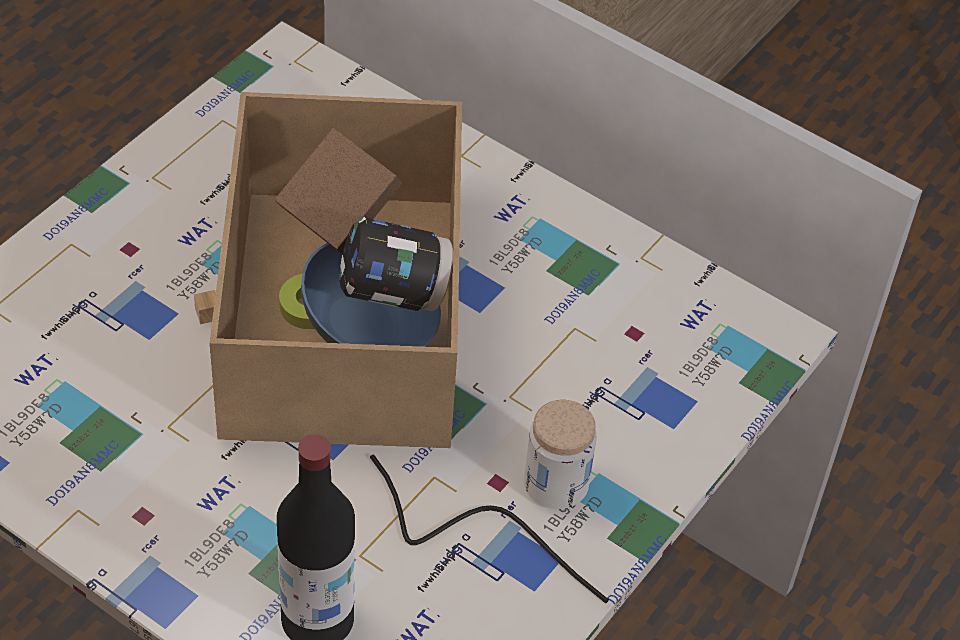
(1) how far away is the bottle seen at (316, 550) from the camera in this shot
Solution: About 6.2 feet
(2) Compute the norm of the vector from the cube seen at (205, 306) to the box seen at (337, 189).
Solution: About 0.7 feet
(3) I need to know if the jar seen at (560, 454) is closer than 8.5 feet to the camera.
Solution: Yes
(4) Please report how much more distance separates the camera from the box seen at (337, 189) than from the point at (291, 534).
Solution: About 1.1 feet
